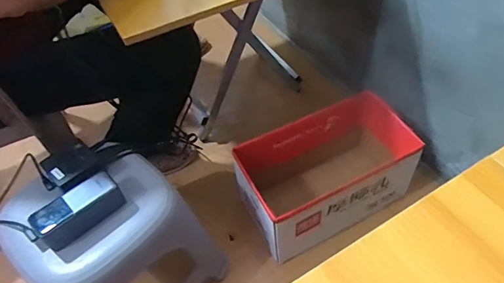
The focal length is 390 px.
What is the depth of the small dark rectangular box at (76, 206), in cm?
63.5
